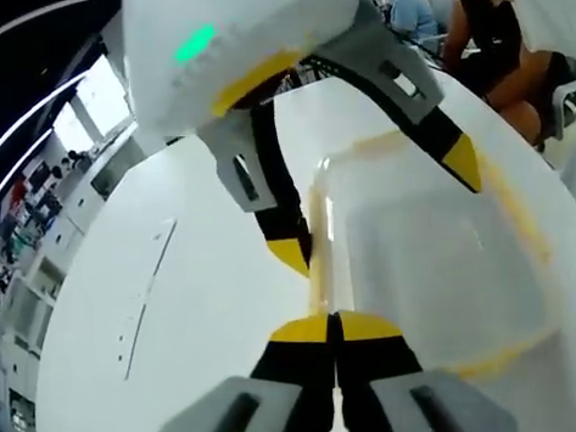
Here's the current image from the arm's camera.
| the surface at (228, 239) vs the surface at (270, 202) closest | the surface at (270, 202) |
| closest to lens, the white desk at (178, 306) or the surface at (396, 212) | the surface at (396, 212) |
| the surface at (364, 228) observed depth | 0.24 meters |
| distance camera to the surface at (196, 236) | 0.37 meters |
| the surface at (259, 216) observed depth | 0.15 meters |
